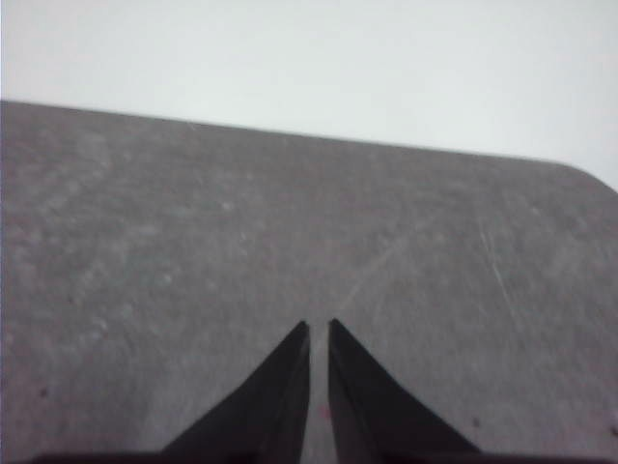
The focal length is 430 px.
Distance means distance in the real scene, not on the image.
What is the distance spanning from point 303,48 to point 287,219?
30.5cm

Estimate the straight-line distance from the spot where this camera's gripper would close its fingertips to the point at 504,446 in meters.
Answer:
0.195

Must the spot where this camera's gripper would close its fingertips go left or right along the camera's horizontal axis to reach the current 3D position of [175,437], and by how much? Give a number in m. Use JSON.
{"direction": "left", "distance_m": 0.076}

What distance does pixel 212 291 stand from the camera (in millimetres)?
339

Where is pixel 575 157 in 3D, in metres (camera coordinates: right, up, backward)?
(0.418, 0.119, -0.709)

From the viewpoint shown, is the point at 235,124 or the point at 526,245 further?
the point at 235,124

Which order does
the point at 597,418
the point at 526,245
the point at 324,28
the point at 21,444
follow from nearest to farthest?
1. the point at 21,444
2. the point at 597,418
3. the point at 526,245
4. the point at 324,28

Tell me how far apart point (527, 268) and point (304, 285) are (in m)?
0.230

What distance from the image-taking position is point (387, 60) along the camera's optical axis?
634mm

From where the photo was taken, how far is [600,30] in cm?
61.0

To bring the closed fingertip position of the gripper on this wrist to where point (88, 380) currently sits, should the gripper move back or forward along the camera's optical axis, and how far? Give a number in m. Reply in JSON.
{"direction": "forward", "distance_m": 0.131}

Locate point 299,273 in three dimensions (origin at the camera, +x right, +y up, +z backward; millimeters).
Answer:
(-15, -36, -374)

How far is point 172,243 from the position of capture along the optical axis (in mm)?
389

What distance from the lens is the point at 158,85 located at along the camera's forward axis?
2.147ft

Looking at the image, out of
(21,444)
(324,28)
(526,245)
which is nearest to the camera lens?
(21,444)

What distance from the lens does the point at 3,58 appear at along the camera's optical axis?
633mm

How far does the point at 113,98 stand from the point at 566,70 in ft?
2.210

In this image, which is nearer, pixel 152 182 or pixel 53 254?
pixel 53 254

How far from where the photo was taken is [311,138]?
2.278 ft

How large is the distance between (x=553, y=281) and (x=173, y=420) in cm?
35.6

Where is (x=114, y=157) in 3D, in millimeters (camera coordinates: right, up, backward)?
(-245, 89, -530)

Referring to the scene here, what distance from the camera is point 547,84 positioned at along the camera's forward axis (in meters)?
0.650

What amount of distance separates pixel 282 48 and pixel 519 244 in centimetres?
41.4

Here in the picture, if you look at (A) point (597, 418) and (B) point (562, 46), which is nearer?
(A) point (597, 418)

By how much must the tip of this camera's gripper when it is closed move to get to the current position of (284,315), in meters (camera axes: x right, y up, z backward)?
(-0.025, -0.034, -0.202)

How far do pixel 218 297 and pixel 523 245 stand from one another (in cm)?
33.3

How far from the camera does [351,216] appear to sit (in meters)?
0.479
